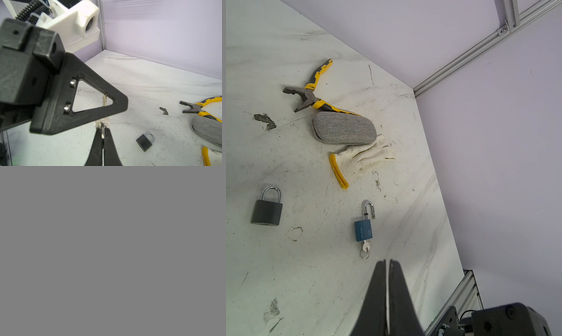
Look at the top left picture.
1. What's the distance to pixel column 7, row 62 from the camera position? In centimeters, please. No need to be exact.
4 cm
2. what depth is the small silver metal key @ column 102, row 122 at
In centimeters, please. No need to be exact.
10 cm
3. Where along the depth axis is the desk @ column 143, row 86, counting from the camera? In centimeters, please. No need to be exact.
44 cm
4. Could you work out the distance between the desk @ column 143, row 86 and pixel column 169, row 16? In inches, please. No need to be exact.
13 in
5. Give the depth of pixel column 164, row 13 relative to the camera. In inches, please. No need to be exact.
18 in
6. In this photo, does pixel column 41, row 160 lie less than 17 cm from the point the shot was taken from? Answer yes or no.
no
